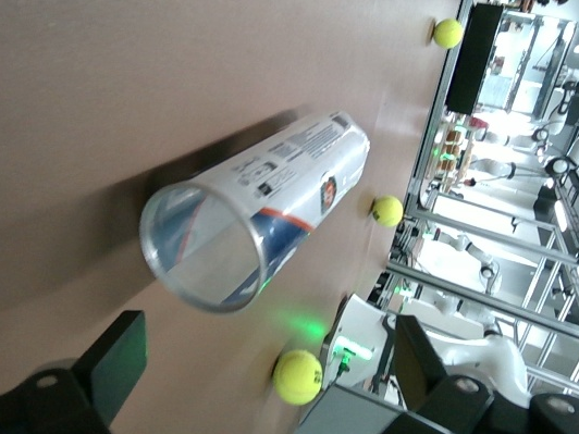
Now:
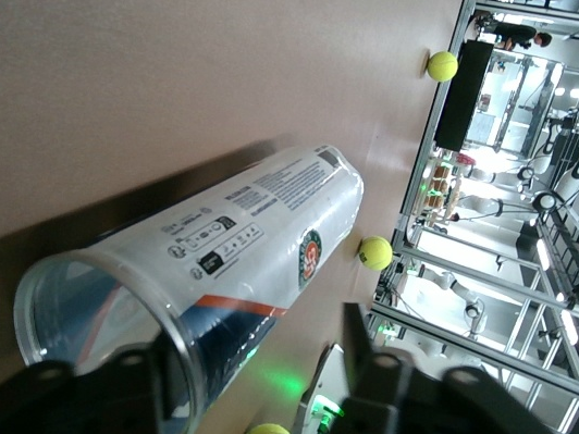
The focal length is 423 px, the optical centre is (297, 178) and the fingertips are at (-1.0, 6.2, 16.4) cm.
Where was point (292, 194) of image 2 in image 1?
[313, 148]
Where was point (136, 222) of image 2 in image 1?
[211, 167]
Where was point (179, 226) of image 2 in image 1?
[241, 167]
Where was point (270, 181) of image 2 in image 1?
[297, 138]
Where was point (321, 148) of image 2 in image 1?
[334, 114]
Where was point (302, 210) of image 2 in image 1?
[321, 159]
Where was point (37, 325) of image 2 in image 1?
[154, 234]
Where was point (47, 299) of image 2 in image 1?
[159, 217]
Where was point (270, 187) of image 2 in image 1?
[298, 143]
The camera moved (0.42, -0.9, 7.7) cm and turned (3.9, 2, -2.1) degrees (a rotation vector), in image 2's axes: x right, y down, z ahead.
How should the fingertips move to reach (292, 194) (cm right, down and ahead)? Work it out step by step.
Same point in image 1: (313, 148)
Lens distortion: small
With the camera's turn undone = (313, 148) rotated by (-3.9, -2, 2.1) degrees = (299, 177)
Shift in y = 177 − 194 = -17 px
Pixels from centre = 177 − 178 = -1 px
Depth = (focal length × move down − pixels from centre × move ahead) ÷ shift = (423 × (-0.9) − (-1) × 7.7) ÷ (-17) = (-380.7 − (-7.7)) ÷ (-17) = -373 ÷ (-17) = 21.9 cm
Right of the camera = (x − centre x) × depth ÷ focal length = (292 − 297) × 21.9 ÷ 423 = -0.3 cm
Down from the camera = (y − centre y) × depth ÷ focal length = (194 − 178) × 21.9 ÷ 423 = 0.8 cm
From the fingertips = (right, down, depth) − fingertips = (-0.3, 0.8, 21.9) − (-1.0, 6.2, 16.4) = (0.7, -5.4, 5.5) cm
Between the fingers? no
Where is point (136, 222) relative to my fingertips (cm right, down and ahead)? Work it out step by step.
Same point in image 1: (211, 167)
Lens distortion: small
With the camera's turn undone = (211, 167) rotated by (-3.9, -2, 2.1) degrees = (195, 192)
Shift in x = 195 − 136 = 59 px
Pixels from centre = 195 − 297 = -102 px
Depth = (focal length × move right − pixels from centre × move ahead) ÷ shift = (423 × 0.42 − (-102) × 7.7) ÷ 59 = (177.66 − (-785.4)) ÷ 59 = 963.06 ÷ 59 = 16.3 cm
Right of the camera = (x − centre x) × depth ÷ focal length = (136 − 297) × 16.3 ÷ 423 = -6.2 cm
Down from the camera = (y − centre y) × depth ÷ focal length = (222 − 178) × 16.3 ÷ 423 = 1.7 cm
From the fingertips = (right, down, depth) − fingertips = (-6.2, 1.7, 16.3) − (-1.0, 6.2, 16.4) = (-5.2, -4.5, -0.1) cm
Between the fingers? no
